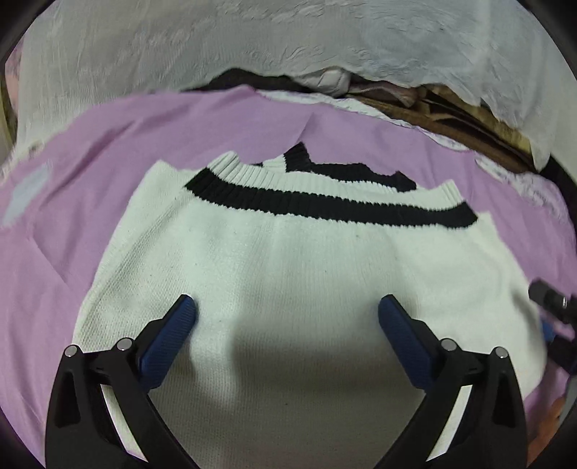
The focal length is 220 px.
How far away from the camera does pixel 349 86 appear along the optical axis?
1.268 feet

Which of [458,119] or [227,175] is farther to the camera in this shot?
[458,119]

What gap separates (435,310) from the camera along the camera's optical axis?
102 millimetres

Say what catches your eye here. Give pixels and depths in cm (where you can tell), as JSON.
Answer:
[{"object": "lilac bedspread", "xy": [90, 173]}, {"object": "white knit sweater", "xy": [289, 260], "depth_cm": 12.9}]

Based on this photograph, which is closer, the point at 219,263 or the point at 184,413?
the point at 184,413

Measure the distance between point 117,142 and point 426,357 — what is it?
1.191 ft

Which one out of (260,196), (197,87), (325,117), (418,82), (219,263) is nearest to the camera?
(219,263)

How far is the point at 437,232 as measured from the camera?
0.489ft

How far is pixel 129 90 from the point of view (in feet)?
1.23

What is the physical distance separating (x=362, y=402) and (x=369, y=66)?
0.50 meters

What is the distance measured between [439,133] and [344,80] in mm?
243

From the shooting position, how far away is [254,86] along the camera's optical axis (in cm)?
40.0

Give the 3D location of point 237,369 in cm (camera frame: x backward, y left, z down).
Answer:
(-9.4, 2.4, 6.6)

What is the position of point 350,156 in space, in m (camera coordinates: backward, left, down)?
(-0.228, -0.071, -0.089)

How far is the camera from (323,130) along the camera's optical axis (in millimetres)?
245

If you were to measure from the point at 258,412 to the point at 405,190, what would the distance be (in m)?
0.23

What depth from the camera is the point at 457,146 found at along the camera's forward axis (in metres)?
0.27

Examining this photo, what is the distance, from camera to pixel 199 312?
4.24 inches
